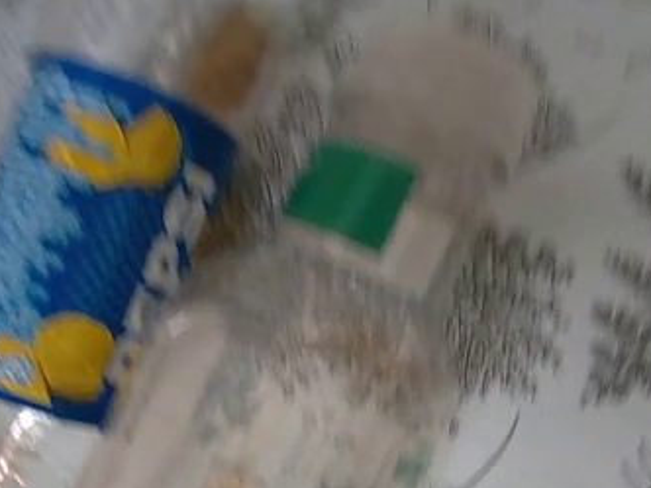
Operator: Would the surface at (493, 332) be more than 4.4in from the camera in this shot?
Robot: Yes
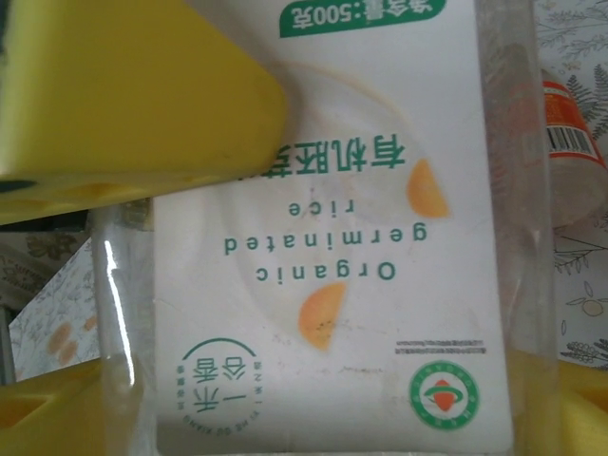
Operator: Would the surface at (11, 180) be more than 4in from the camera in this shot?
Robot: No
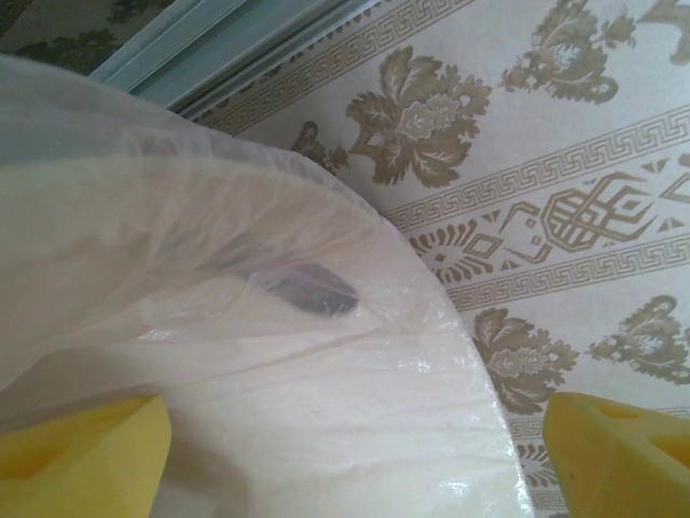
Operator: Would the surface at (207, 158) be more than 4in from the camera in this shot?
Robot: No
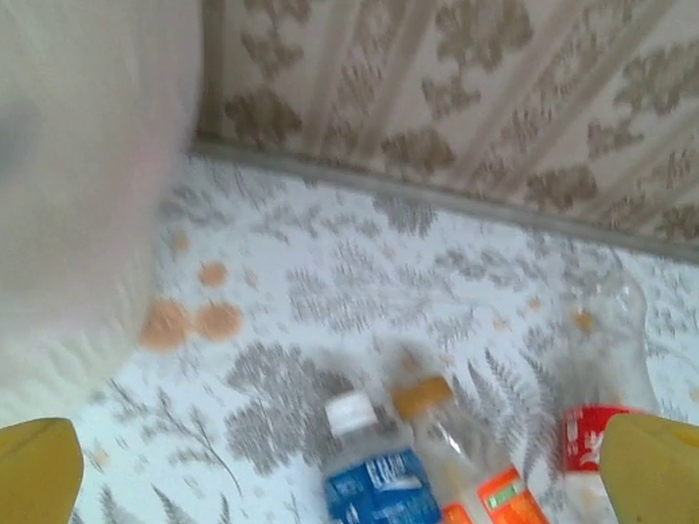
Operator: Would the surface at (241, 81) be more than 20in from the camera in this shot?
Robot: No
